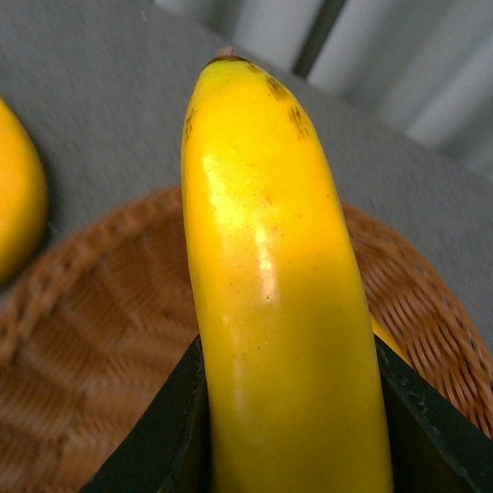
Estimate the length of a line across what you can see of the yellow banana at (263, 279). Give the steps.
Actual size ≈ 3.4 cm
Edges: (192, 287), (358, 269)
Size in the image = √((358 − 192)² + (287 − 269)²) = 167 px
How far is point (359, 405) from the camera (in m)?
0.073
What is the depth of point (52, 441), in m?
0.191
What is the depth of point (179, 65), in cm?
36.3
